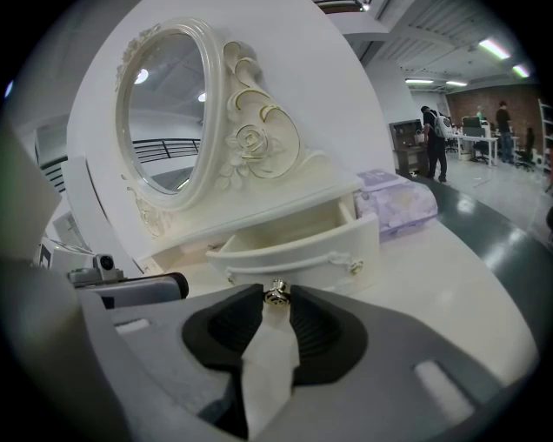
[INFO] the surface at 352,167 distance from the drawer at 298,251: 0.23 m
[INFO] the surface at 295,272 or the surface at 223,177 in front: The surface at 295,272
